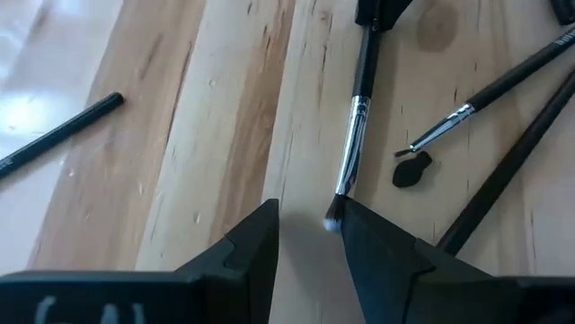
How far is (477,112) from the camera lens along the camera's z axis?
11.4 cm

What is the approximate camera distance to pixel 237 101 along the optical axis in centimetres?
12.4

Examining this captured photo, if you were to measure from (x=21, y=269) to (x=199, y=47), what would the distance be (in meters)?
0.115

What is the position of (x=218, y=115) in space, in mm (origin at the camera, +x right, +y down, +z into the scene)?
(-30, -21, 123)

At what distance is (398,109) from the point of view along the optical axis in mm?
118

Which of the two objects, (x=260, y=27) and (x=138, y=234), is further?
(x=260, y=27)

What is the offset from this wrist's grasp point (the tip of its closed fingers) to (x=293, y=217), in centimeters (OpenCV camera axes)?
(-0.9, 0.1, 0.0)

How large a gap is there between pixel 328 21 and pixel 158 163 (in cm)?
9.7

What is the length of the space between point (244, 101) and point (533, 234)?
0.391 feet

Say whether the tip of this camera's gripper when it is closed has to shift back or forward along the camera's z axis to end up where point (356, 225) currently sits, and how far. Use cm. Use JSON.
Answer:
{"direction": "back", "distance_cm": 2.0}

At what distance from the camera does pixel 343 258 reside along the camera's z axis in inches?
4.12

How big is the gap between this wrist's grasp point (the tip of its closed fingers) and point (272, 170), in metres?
0.024

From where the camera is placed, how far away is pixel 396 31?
127mm

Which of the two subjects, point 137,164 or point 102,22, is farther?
point 102,22

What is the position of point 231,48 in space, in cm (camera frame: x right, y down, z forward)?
(-2.6, -5.2, 13.1)

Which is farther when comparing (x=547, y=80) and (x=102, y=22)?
(x=102, y=22)

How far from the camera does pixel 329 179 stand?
11.2 centimetres

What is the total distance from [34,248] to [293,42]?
5.33 inches

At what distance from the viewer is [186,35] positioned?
0.134 m

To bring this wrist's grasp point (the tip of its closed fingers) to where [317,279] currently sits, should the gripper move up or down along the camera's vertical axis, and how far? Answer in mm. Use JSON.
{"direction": "down", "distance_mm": 22}

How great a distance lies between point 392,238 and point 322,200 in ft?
0.127

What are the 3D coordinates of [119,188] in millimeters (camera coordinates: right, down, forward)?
(-69, 10, 118)

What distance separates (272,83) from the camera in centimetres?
12.5

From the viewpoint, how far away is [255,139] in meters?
0.119

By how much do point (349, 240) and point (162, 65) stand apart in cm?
11.0
